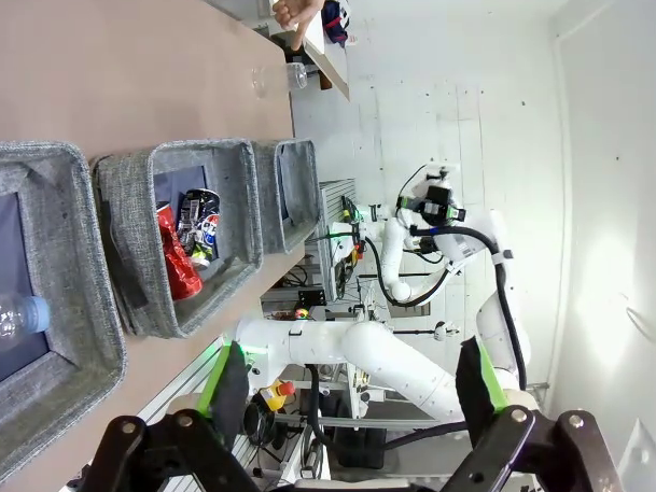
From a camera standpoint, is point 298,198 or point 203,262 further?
point 298,198

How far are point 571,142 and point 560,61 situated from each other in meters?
0.76

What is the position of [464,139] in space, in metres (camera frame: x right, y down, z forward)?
(1.229, -0.962, 3.289)

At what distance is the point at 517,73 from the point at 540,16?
60.7cm

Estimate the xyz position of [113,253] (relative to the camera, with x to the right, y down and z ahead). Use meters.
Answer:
(-0.237, 0.008, 0.388)

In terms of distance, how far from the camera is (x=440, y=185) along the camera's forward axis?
85.4 centimetres

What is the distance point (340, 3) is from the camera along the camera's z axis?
6.597 ft

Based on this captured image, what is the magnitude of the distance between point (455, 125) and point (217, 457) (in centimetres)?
359.1

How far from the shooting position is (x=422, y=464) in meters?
3.07

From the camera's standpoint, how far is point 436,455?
3135 millimetres

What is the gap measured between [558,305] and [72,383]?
4001mm

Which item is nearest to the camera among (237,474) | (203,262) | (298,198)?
(237,474)

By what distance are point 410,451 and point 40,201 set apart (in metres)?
3.68

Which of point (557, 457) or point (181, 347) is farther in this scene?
point (181, 347)

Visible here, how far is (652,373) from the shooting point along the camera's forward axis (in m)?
1.65

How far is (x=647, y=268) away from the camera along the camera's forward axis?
1.79m

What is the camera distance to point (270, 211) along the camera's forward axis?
2.378 feet

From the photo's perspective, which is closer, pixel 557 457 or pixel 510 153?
pixel 557 457

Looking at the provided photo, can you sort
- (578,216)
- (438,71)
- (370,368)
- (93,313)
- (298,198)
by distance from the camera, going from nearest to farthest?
(93,313) < (370,368) < (298,198) < (578,216) < (438,71)

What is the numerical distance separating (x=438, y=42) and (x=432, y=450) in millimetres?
3758

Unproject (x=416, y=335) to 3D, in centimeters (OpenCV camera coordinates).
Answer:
(86.6, 87.6, 370.3)

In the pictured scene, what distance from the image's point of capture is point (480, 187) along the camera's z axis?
3.35 metres

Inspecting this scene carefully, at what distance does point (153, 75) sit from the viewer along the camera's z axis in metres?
0.48
